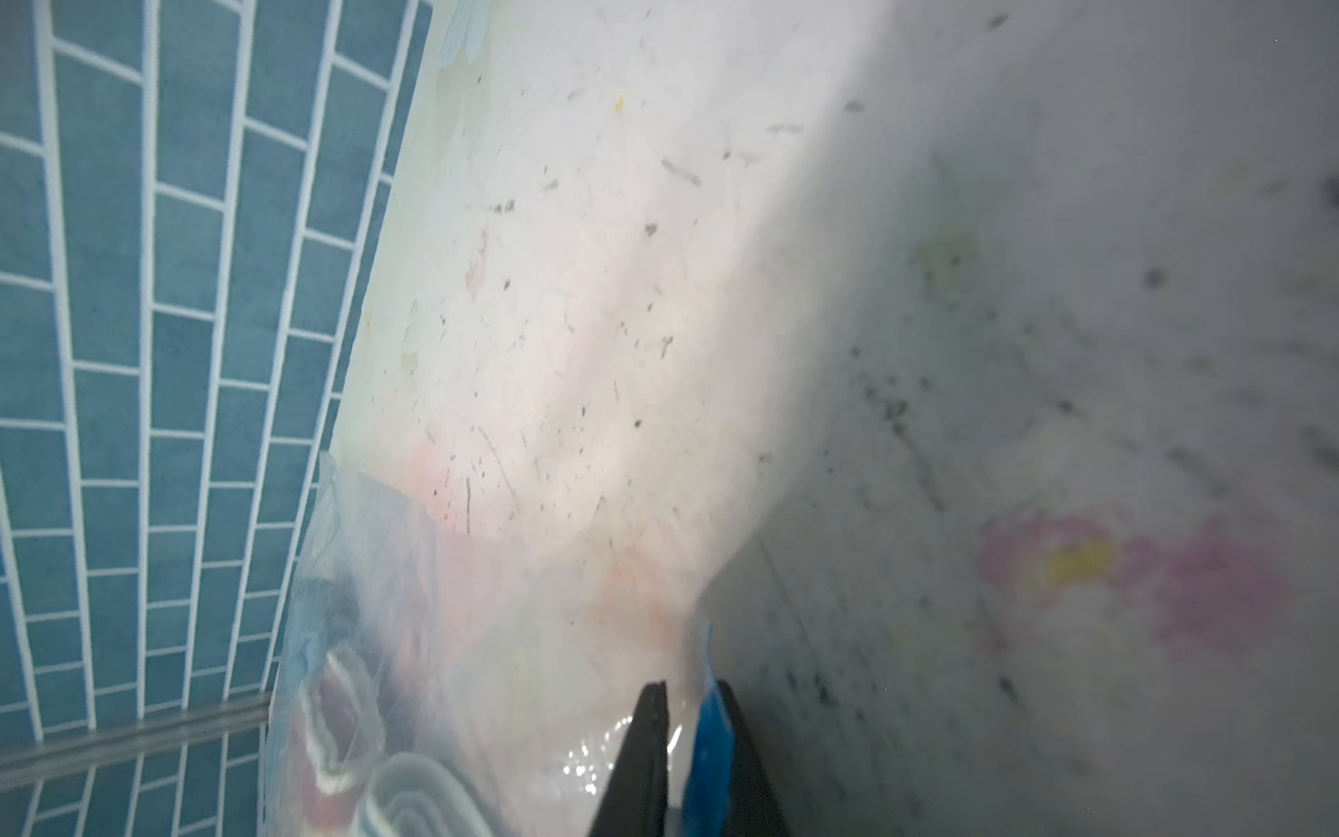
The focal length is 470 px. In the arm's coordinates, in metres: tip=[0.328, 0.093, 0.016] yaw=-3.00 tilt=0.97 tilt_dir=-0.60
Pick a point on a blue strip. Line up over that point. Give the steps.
Blue strip: at (713, 731)
Spot straight below the gripper: (708, 692)
Gap right in the image ≈ 0.015 m
Gap up in the image ≈ 0.002 m
Image right, in the arm's axes = (cos(yaw), sin(yaw)) = (cos(-3.00), sin(-3.00)) = (-0.990, -0.141)
Image up, in the arm's axes = (-sin(yaw), cos(yaw)) = (0.141, -0.990)
Move = gap right · image right + gap up · image up = 0.015 · (-0.990, -0.141) + 0.002 · (0.141, -0.990) = (-0.015, -0.004) m
Target = tip + move = (0.328, 0.093) + (-0.015, -0.004) = (0.313, 0.089) m
Length of the move = √((-0.015)² + (-0.004)²) = 0.016 m
Lined up before moving (within 0.02 m)? 0.016 < 0.02, so yes
